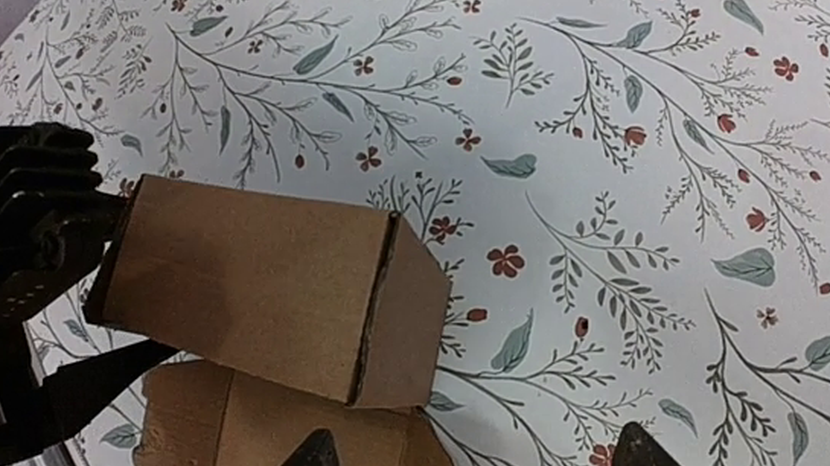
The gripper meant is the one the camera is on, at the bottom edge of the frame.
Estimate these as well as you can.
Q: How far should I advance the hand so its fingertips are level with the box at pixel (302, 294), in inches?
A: 2.4 inches
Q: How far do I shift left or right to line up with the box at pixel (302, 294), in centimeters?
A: left 5.1 centimeters
